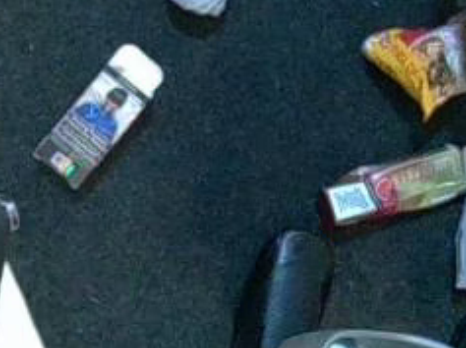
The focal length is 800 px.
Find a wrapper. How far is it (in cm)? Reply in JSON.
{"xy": [421, 67], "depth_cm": 66.0}
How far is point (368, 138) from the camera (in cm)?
69.6
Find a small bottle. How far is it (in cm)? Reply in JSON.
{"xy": [101, 113], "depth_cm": 65.9}
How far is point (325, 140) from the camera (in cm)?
69.2
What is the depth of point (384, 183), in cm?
67.4
